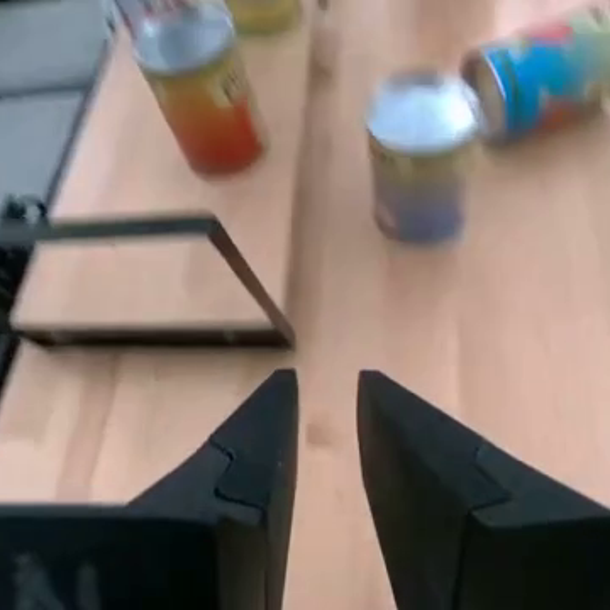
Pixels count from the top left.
[request] What does the silver-topped can at pixel [422, 112] measure across in cm?
[reply] 5.9 centimetres
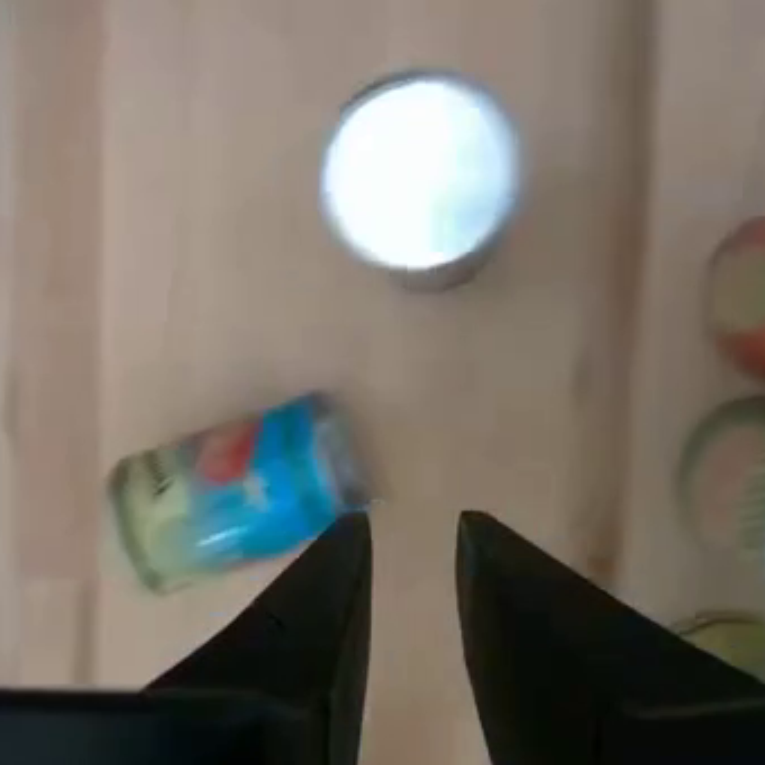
[request] What does the silver lid at pixel [421, 149] measure across in cm?
[reply] 6.6 centimetres
